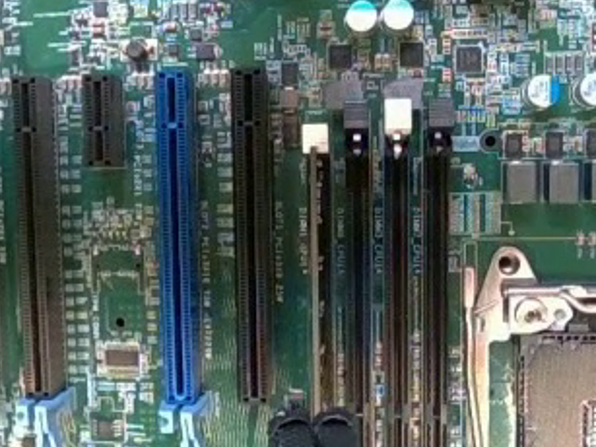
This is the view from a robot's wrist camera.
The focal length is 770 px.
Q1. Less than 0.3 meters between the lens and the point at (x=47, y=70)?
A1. Yes

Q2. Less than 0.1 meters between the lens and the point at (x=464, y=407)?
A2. No

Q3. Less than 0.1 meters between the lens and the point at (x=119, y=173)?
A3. No

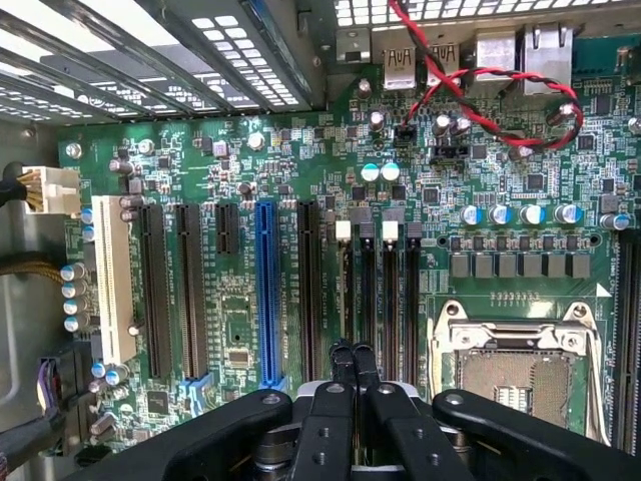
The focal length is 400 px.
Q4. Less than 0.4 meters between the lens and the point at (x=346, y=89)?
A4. Yes

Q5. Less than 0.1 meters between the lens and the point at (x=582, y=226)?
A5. No

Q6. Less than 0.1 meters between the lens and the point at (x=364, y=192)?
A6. No

